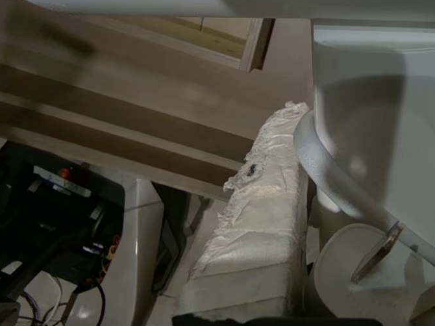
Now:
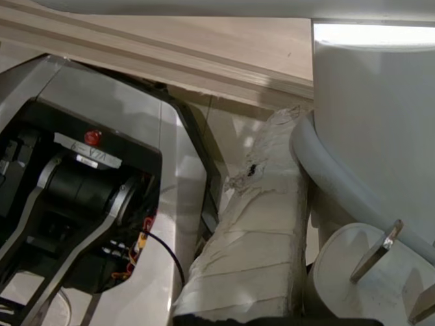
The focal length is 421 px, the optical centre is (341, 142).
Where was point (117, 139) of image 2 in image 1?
[87, 174]
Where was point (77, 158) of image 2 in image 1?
[53, 187]
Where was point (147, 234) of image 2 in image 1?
[116, 247]
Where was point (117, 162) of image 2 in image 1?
[87, 192]
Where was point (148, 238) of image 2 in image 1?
[116, 250]
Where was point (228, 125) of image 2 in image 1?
hidden
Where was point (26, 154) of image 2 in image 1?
[12, 179]
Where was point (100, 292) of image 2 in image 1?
[78, 291]
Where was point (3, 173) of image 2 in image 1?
out of view
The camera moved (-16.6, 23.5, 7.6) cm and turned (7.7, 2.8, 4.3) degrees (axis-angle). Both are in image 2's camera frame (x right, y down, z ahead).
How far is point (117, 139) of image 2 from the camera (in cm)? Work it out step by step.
Same point in image 1: (87, 174)
Lens distortion: small
Corrected for the turn = (87, 174) rotated by (-7.7, -2.8, -4.3) degrees = (57, 255)
Disparity in y = 255 - 139 = 116 px
Pixels from centre = 255 - 142 = 113 px
Depth = (focal length * move down - pixels from centre * move ahead) / disparity = (421 * 23.5 - 113 * 7.6) / 116 = (9893.5 - 858.8) / 116 = 9034.7 / 116 = 77.9 cm
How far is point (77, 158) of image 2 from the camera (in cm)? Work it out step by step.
Same point in image 1: (53, 187)
Lens distortion: small
Corrected for the turn = (53, 187) rotated by (-7.7, -2.8, -4.3) degrees = (20, 272)
Disparity in y = 272 - 158 = 114 px
Pixels from centre = 272 - 142 = 130 px
Depth = (focal length * move down - pixels from centre * move ahead) / disparity = (421 * 23.5 - 130 * 7.6) / 114 = (9893.5 - 988) / 114 = 8905.5 / 114 = 78.1 cm
